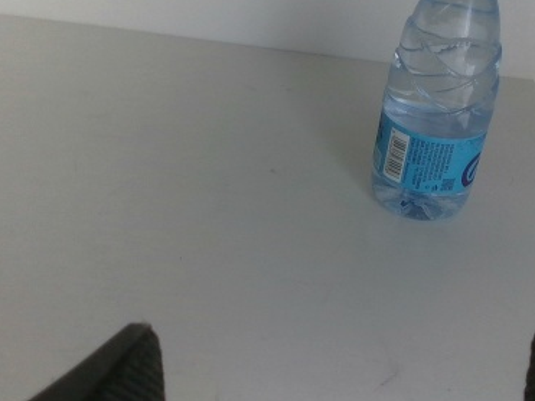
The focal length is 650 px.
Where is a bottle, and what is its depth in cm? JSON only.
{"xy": [444, 72], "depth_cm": 36.2}
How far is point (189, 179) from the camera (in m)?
0.429
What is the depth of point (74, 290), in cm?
33.3
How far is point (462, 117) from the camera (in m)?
0.373
